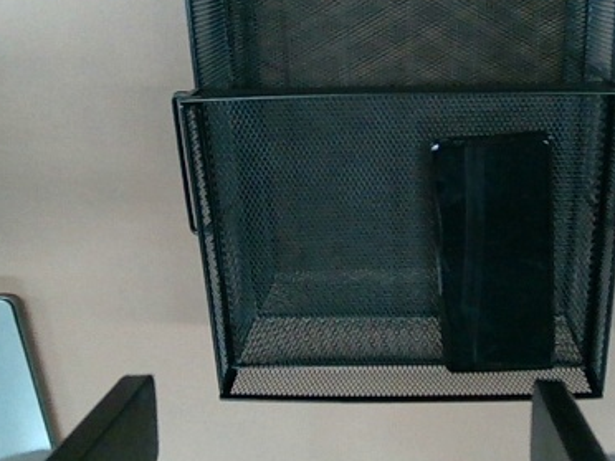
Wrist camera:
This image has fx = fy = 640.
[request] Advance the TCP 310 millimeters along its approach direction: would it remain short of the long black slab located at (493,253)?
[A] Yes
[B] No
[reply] B
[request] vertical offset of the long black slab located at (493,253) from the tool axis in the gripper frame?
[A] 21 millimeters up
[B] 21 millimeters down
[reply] B
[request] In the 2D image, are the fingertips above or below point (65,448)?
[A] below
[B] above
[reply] B
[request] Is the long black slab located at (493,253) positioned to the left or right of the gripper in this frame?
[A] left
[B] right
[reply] B
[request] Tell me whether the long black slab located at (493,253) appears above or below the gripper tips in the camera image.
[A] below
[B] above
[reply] B
